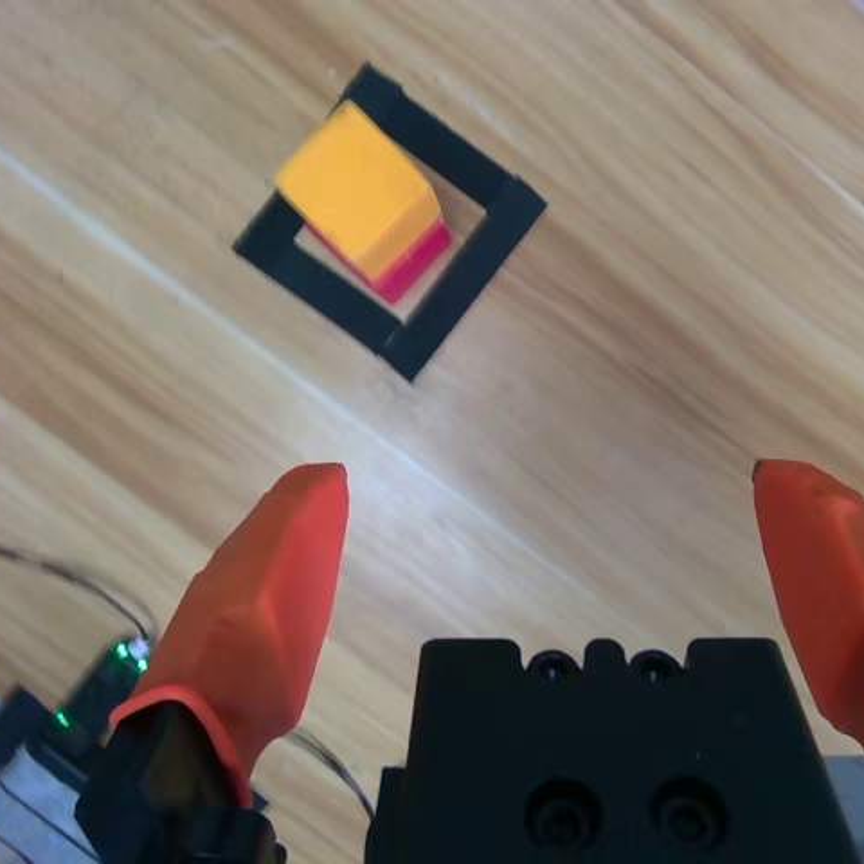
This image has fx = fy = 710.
the small matte yellow cube at 350,180 - width (inches) = 2.0
